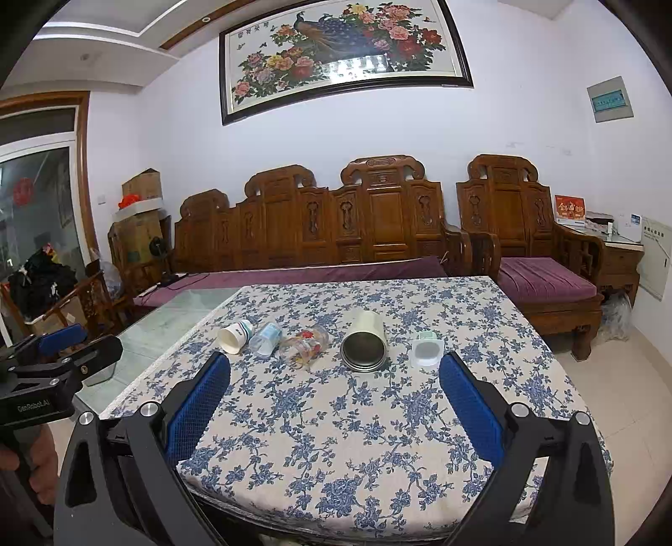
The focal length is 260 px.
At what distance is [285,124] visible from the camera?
5.046ft

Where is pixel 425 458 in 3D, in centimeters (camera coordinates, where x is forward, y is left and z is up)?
(28.5, -12.8, -24.6)

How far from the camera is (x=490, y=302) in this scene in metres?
0.674

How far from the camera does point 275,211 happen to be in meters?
1.707

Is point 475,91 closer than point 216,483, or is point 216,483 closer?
point 216,483

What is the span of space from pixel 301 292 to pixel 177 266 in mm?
1662

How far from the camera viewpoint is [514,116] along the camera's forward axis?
1.138 meters

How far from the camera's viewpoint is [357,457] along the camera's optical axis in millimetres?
309

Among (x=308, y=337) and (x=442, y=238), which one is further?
(x=442, y=238)

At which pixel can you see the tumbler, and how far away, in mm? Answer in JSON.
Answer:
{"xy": [363, 341], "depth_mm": 485}

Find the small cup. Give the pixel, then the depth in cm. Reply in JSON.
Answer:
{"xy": [426, 351], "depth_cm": 47.1}

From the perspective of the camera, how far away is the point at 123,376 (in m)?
0.507

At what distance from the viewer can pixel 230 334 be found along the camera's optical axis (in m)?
0.589

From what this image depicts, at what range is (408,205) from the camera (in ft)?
4.881

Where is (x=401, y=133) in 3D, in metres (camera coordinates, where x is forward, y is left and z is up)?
(1.401, -0.425, 0.949)

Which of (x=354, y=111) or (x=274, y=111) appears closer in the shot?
(x=354, y=111)

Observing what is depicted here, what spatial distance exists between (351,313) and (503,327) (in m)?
0.424

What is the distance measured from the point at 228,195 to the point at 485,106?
197.8cm

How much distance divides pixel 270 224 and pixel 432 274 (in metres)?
1.119
